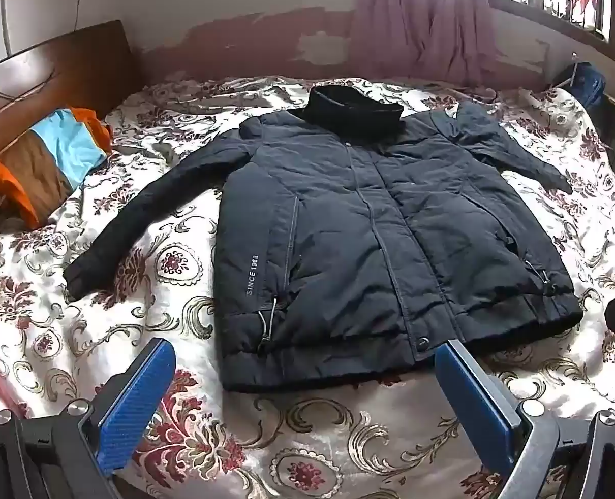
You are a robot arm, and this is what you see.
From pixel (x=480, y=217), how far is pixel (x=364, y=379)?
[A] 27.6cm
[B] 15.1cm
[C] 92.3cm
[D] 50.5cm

A

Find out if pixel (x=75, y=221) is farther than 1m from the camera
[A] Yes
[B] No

B

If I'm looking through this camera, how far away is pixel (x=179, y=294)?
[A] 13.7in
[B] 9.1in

A

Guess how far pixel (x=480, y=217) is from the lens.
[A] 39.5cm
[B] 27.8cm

A

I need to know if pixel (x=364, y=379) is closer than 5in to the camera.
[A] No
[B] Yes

A

